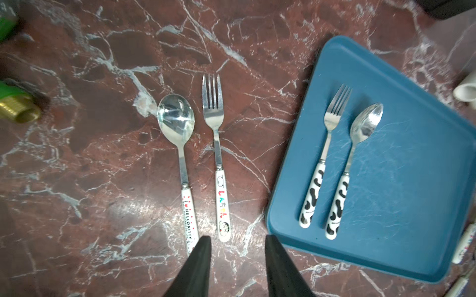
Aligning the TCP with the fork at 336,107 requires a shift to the right.
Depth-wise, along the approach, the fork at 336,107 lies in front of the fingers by 0.160 m.
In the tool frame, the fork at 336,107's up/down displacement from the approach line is 0.032 m up.
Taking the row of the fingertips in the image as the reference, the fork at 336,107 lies above it.
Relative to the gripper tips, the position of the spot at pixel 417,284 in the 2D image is lower.
